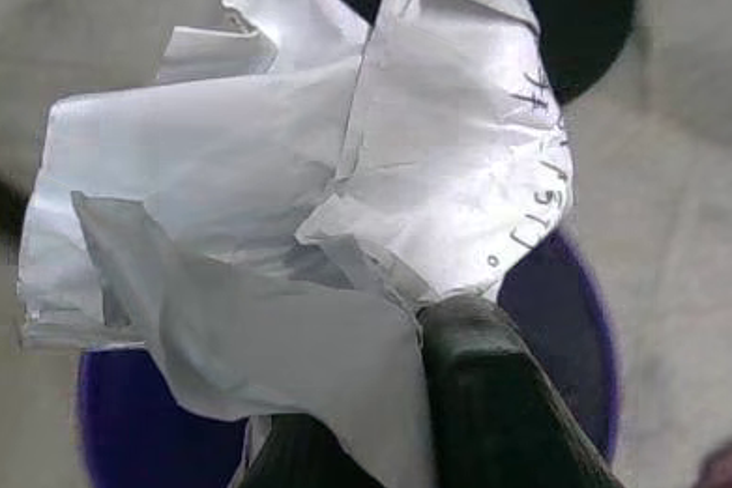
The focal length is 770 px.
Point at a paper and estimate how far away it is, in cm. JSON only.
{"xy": [249, 219], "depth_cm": 11.4}
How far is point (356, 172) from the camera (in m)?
0.11
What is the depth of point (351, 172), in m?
0.11
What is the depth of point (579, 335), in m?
0.40
